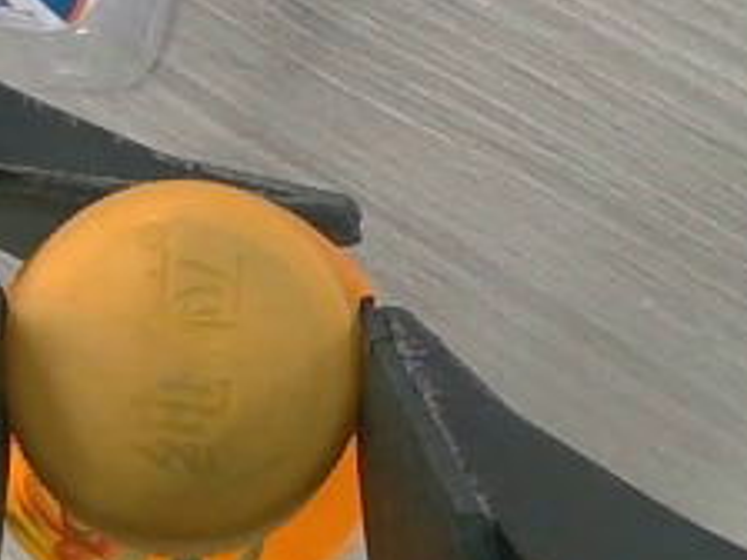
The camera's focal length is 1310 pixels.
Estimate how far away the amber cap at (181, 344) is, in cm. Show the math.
Actual size ≈ 3.9 cm
Edge pixels: (181, 181), (181, 555)
Size in the image = 555 - 181 = 374 px
Distance from the camera = focal length * actual size / size in the image = 1310 * 3.9 / 374 = 13.7 cm
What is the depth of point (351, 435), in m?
0.137
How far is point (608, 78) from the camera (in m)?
0.448
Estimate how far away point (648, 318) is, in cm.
42.7
